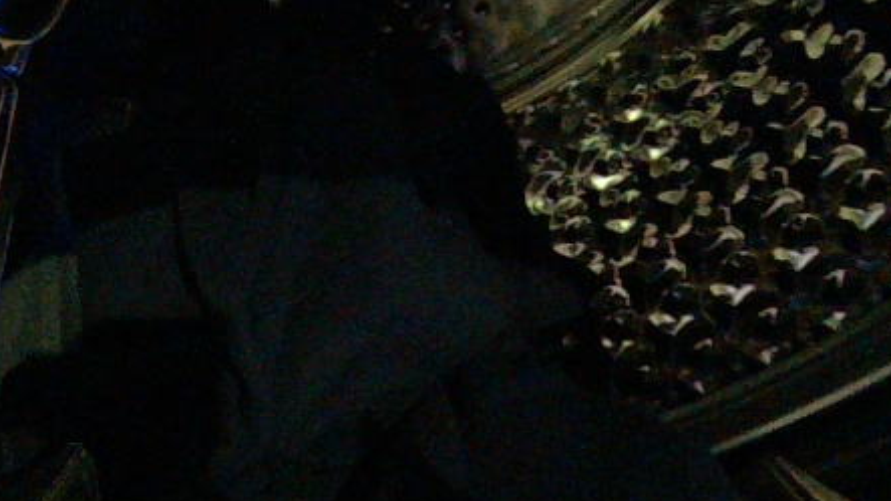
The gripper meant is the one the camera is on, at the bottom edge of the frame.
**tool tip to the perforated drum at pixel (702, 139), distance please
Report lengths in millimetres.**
~392 mm.

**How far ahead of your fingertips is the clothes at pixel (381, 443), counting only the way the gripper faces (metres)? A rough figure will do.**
~0.12 m.

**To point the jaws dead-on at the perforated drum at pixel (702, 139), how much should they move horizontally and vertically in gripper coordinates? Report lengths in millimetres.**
Right: 184 mm, down: 58 mm.

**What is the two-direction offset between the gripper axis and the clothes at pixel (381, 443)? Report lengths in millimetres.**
Right: 3 mm, down: 87 mm.

